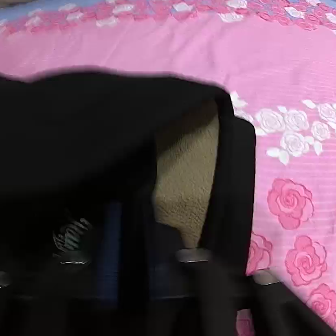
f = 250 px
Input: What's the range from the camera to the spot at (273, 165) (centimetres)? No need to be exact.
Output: 18cm
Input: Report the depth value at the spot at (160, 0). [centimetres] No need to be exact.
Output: 38cm
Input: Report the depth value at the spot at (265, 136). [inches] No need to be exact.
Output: 8in
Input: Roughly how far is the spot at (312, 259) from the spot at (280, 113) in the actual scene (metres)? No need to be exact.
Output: 0.13m
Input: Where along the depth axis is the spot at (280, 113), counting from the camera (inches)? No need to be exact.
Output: 8in
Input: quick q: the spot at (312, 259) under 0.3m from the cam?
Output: yes
